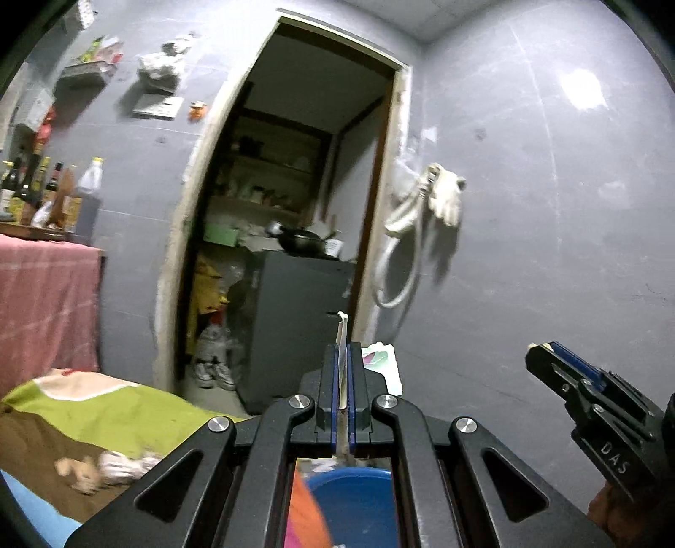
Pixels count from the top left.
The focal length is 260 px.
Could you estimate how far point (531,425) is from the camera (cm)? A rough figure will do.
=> 42 centimetres.
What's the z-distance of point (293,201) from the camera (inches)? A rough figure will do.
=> 81 inches.
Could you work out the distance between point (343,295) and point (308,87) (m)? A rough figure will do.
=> 1.46 metres.
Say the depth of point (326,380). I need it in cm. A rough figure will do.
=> 9 centimetres.
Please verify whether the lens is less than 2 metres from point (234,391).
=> Yes.
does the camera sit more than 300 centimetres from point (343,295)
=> No.
